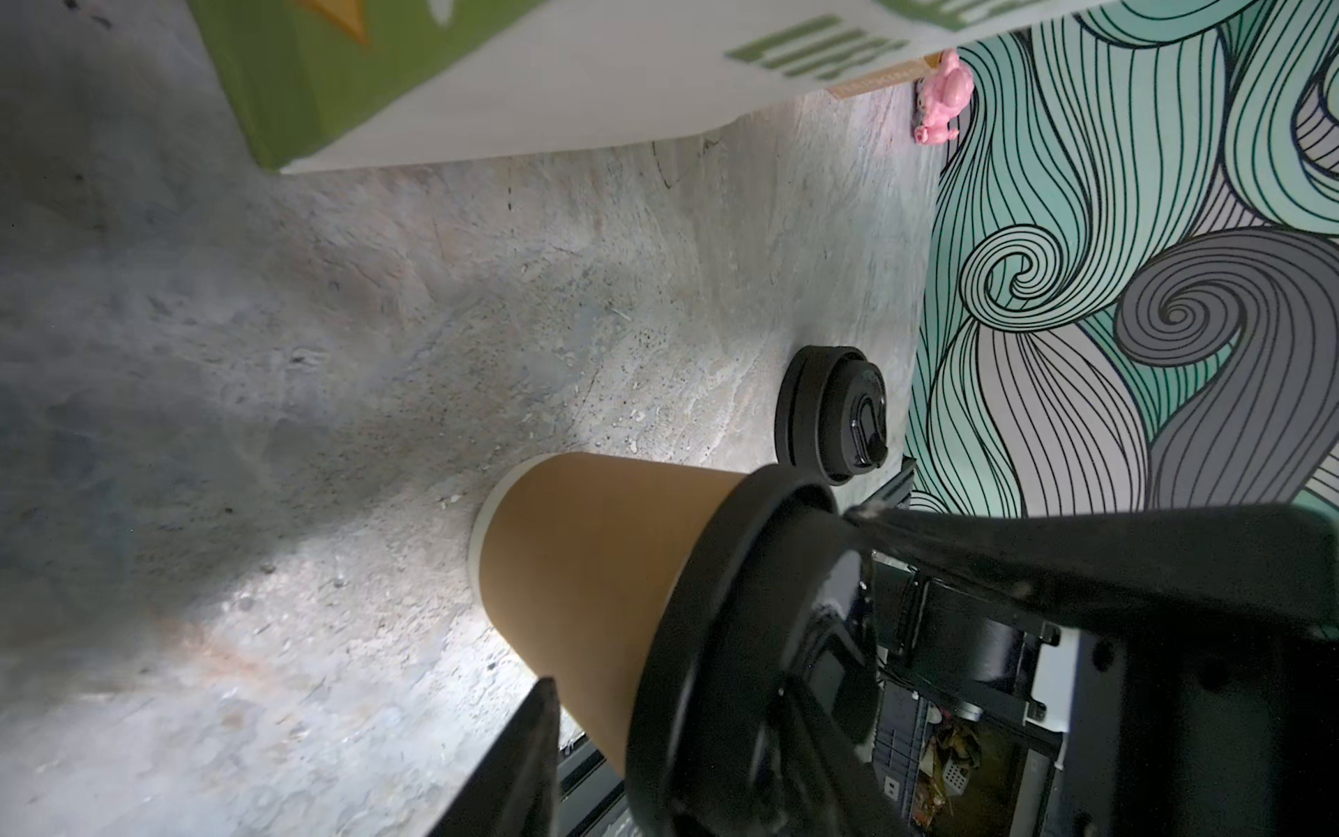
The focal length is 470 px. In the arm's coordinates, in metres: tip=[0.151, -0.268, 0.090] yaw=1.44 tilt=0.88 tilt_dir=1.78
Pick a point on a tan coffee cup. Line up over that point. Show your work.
Tan coffee cup: pixel (594, 573)
Where the gripper would land: (655, 702)
Offset right in the picture ≈ 0.007 m (measured parallel to the ground, though from here the point appears left of the landing spot)
Offset up in the picture ≈ 0.015 m
Picture right, in the arm's axes = (cos(yaw), sin(yaw)) = (cos(1.44), sin(1.44)) = (0.130, 0.991)
Picture up, in the arm's axes = (-sin(yaw), cos(yaw)) = (-0.991, 0.130)
Move = offset right * picture right + offset up * picture up = 0.007 * (0.130, 0.991) + 0.015 * (-0.991, 0.130) = (-0.014, 0.009) m
New position = tip + move = (0.151, -0.268) + (-0.014, 0.009) = (0.137, -0.259) m
Distance to move = sqrt((-0.014)^2 + 0.009^2) = 0.017 m
Lined up before the move (within 0.02 m)? 0.017 < 0.02, so yes
